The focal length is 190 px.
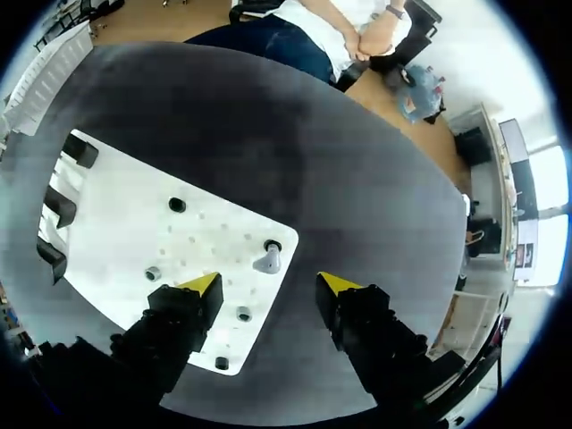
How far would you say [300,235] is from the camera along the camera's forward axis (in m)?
0.16

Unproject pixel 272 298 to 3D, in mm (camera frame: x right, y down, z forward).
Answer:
(-3, 75, 145)

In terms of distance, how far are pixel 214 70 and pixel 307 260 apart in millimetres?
226

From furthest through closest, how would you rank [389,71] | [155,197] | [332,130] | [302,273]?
[389,71], [332,130], [302,273], [155,197]

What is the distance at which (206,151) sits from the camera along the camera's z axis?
6.07 inches

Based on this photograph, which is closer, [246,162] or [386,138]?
[246,162]

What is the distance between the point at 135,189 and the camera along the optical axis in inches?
5.12

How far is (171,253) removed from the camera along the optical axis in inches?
5.20

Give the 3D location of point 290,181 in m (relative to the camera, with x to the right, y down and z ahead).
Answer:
(0.014, -0.023, 0.167)

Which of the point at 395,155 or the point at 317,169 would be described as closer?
the point at 317,169

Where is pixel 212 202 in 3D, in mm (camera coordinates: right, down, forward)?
(-50, -5, 144)

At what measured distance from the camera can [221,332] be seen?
132 mm

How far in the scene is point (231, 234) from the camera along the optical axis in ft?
0.47

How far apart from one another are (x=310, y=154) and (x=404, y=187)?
0.441 ft

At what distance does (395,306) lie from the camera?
178 millimetres

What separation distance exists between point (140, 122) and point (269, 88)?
5.59 inches

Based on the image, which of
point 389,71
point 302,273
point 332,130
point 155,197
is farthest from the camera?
point 389,71

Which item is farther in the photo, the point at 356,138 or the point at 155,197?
the point at 356,138

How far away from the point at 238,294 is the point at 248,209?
71mm

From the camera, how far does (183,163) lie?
149 mm

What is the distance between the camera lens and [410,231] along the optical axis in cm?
19.4

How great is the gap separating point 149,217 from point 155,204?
0.01 metres
